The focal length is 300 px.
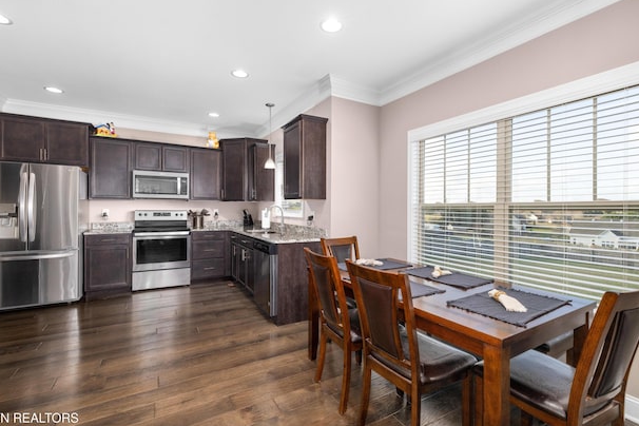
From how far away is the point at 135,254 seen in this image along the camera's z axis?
181 inches

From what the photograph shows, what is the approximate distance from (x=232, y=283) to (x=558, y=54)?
5.00 m

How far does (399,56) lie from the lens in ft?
9.73

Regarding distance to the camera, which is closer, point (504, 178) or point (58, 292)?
point (504, 178)

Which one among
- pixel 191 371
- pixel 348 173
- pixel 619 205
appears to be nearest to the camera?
pixel 619 205

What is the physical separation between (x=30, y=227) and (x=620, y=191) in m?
5.83

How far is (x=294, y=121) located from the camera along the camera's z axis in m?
3.71

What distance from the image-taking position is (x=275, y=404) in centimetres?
200

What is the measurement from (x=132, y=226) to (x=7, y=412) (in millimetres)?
3642

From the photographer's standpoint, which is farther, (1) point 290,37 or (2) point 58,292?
(2) point 58,292

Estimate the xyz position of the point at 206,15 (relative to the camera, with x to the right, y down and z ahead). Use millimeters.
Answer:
(-894, -1563, 2385)

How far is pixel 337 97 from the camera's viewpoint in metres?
3.57

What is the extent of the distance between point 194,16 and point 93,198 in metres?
3.59

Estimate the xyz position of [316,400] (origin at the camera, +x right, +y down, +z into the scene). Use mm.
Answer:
(-17, 1271, 2043)

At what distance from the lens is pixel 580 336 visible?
5.74 ft

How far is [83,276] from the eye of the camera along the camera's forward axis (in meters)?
4.29

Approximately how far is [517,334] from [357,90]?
313 cm

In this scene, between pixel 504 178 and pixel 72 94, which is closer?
pixel 504 178

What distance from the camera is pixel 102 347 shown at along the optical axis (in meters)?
2.79

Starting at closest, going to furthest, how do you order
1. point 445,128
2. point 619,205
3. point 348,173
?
point 619,205
point 445,128
point 348,173

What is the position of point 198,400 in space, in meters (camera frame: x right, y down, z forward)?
(-0.82, 1.27, 2.04)

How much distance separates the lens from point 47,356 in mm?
2623

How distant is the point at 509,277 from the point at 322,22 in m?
2.64
